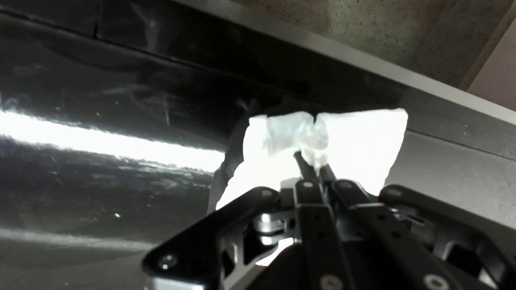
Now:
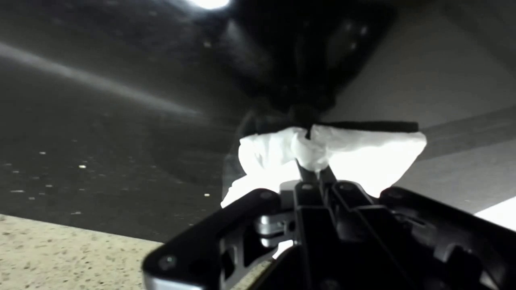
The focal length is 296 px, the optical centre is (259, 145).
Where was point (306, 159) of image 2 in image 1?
moved
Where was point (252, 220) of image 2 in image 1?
on the gripper
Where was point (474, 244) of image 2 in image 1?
on the gripper
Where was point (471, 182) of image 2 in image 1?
hidden
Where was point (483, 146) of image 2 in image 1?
hidden
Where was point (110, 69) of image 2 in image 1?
hidden
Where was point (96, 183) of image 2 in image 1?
out of view
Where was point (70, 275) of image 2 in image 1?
out of view
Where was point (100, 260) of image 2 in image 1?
out of view
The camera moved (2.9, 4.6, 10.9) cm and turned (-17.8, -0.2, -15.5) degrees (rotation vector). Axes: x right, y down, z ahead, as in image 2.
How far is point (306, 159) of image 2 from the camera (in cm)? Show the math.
Match in image 1: it moved, so can't triangulate
Depth by eye: about 14.7 cm
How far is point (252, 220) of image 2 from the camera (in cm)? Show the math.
Match in image 1: it moves with the camera, so can't triangulate
Depth by eye: about 10.7 cm
